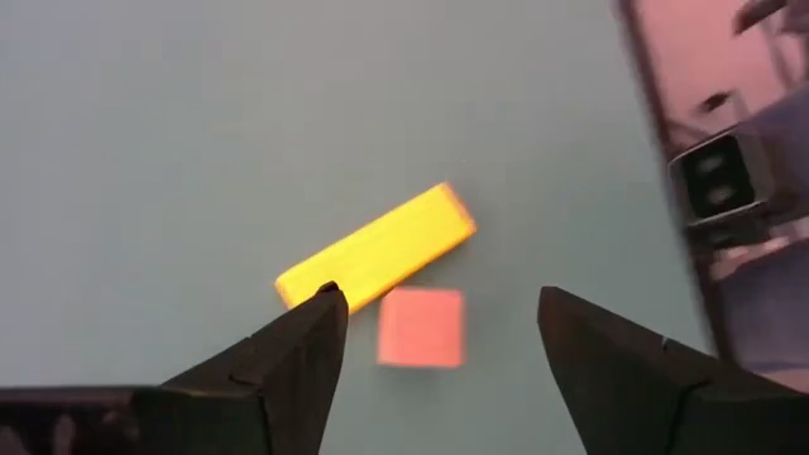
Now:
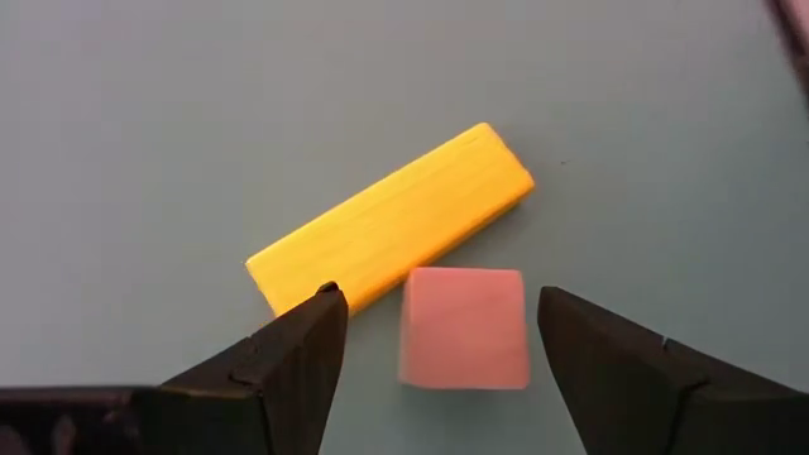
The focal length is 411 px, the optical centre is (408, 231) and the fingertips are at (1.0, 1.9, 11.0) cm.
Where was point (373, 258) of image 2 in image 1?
[365, 278]
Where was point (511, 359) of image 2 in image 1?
[453, 347]
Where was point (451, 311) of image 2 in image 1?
[417, 317]
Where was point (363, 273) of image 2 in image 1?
[358, 288]
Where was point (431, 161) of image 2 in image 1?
[407, 210]
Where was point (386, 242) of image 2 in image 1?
[374, 267]
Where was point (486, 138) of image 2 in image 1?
[445, 194]
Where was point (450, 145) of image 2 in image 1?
[421, 198]
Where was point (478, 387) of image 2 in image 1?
[431, 365]
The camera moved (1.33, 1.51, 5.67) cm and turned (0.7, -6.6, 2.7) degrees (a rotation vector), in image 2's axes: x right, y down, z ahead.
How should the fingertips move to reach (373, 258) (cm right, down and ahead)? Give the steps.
Same point in image 1: (365, 278)
Lens distortion: small
Corrected for the turn = (365, 278) rotated by (-0.7, 6.6, -2.7) degrees = (415, 284)
Parallax in x = 415 - 373 = 42 px
Pixels from centre = 415 - 408 = 7 px
Depth = (focal length * move right - pixels from centre * move ahead) / parallax = (411 * 1.33 - 7 * 5.67) / 42 = (546.63 - 39.69) / 42 = 506.94 / 42 = 12.1 cm
Right of the camera = (x - centre x) * depth / focal length = (373 - 408) * 12.1 / 411 = -1.0 cm
Down from the camera = (y - centre y) * depth / focal length = (258 - 231) * 12.1 / 411 = 0.8 cm
Offset = (right, down, depth) - fingertips = (-1.0, 0.8, 12.1) - (1.0, 1.9, 11.0) = (-2.0, -1.1, 1.1) cm
Between the fingers? maybe
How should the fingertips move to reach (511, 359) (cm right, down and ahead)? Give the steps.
Same point in image 1: (453, 347)
Lens distortion: small
Corrected for the turn = (453, 347) rotated by (-0.7, 6.6, -2.7) degrees = (508, 351)
Parallax in y = 351 - 359 = -8 px, too small to triangulate
Depth by eye ≈ 10.3 cm
Right of the camera = (x - centre x) * depth / focal length = (511 - 408) * 10.3 / 411 = 2.6 cm
Down from the camera = (y - centre y) * depth / focal length = (359 - 231) * 10.3 / 411 = 3.2 cm
Offset = (right, down, depth) - fingertips = (2.6, 3.2, 10.3) - (1.0, 1.9, 11.0) = (1.6, 1.3, -0.7) cm
Between the fingers? maybe
